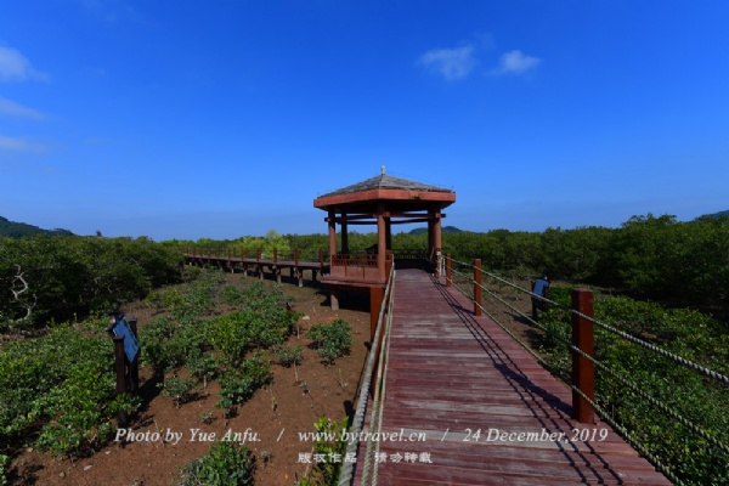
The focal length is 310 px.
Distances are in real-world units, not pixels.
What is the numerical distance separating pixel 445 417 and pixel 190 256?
3319 centimetres

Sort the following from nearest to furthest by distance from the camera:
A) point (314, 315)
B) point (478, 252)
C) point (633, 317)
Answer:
point (633, 317) → point (314, 315) → point (478, 252)

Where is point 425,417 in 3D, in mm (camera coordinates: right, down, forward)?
(642, 1826, 3275)

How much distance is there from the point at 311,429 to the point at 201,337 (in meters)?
4.42

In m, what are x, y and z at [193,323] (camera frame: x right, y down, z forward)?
(-5.54, 2.62, 10.16)

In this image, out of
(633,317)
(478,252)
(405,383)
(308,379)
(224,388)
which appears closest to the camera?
(405,383)

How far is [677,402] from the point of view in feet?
14.6

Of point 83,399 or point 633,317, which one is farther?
point 633,317

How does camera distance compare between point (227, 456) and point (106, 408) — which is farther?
point (106, 408)

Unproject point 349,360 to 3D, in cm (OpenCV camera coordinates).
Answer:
(-40, 309, 823)

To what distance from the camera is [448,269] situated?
9328 millimetres

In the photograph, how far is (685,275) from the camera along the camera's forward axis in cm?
1336

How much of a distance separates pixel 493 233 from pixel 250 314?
24951 millimetres

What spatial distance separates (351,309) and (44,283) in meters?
11.4

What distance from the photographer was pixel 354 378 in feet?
23.7

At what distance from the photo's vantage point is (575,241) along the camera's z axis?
73.6 ft

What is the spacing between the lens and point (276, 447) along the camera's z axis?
16.3ft

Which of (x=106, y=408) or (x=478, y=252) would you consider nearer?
(x=106, y=408)

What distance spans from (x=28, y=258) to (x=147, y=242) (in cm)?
1269

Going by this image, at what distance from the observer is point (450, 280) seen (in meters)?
9.59

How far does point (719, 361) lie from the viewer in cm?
640

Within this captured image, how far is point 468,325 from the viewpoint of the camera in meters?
6.06

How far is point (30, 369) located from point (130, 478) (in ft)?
10.8
